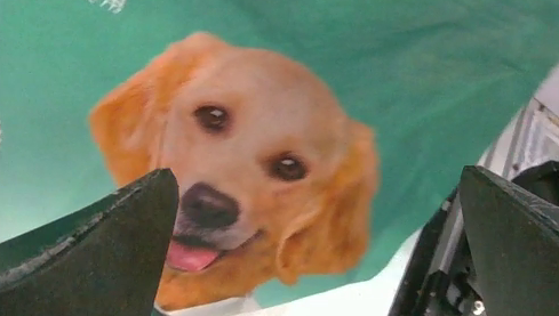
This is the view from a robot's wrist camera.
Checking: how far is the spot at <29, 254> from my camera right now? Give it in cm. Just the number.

8.7

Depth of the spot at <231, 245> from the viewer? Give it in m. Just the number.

0.204

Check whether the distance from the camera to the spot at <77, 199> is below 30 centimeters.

Yes.

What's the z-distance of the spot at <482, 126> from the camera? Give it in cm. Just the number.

15.5

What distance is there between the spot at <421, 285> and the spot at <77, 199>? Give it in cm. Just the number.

40.0

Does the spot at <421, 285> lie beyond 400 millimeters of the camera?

Yes.

